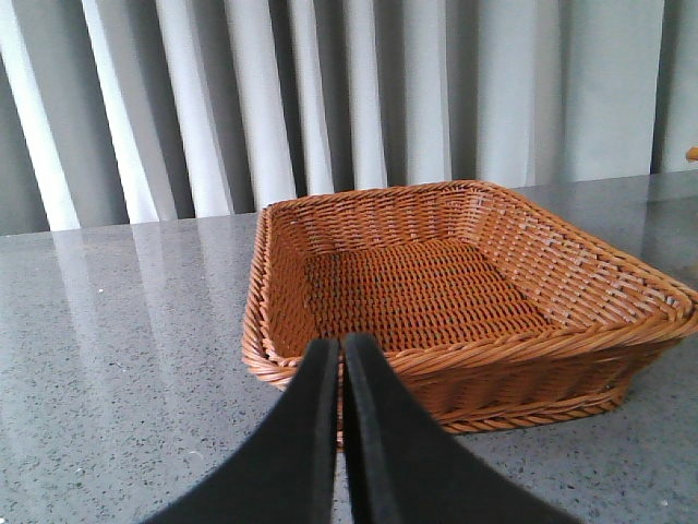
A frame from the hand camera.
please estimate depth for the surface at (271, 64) roughly 27.6 inches
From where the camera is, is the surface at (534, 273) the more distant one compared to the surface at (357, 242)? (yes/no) no
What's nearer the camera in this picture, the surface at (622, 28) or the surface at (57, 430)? the surface at (57, 430)
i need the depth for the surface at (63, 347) roughly 16.7 inches
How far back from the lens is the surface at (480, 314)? roughly 15.6 inches
